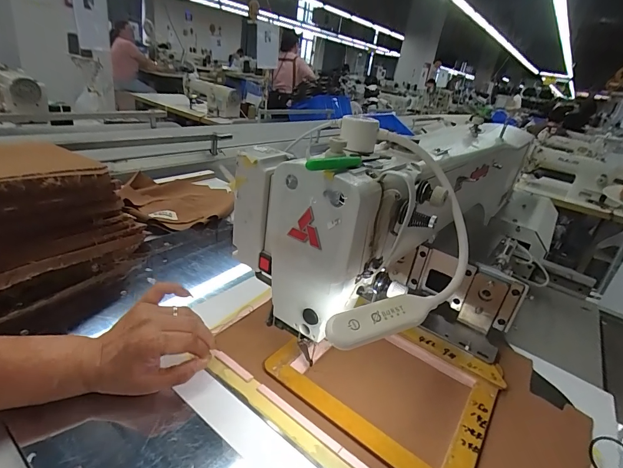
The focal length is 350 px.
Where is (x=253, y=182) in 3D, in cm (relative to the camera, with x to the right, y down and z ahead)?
(-5.7, -5.1, 34.3)

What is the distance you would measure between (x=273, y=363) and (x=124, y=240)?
0.34m

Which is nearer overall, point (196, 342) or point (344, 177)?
point (344, 177)

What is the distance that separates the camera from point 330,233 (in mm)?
296

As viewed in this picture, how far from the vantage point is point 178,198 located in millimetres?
863

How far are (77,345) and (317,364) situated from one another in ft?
0.85

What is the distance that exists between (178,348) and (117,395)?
78mm

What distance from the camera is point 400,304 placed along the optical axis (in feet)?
0.97

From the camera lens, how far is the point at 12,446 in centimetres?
32.5

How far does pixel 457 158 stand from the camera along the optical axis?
473 mm

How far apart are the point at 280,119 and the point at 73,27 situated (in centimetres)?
109.5

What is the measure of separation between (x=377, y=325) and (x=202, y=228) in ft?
1.74

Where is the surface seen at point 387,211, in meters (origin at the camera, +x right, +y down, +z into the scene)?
(0.070, -0.021, 0.323)

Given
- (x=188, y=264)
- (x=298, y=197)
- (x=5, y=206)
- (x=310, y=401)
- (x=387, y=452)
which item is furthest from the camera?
(x=188, y=264)

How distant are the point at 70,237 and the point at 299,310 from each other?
385mm

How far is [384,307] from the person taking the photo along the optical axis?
0.946 feet

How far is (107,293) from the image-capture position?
625 mm

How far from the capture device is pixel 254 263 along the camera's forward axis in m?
0.39

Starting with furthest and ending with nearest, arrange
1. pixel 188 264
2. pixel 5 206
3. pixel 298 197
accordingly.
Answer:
pixel 188 264 > pixel 5 206 > pixel 298 197

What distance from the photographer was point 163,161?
1.19 m

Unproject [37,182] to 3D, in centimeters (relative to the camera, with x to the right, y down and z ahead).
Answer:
(-36.3, -6.8, 46.3)

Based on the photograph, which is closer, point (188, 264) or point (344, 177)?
point (344, 177)
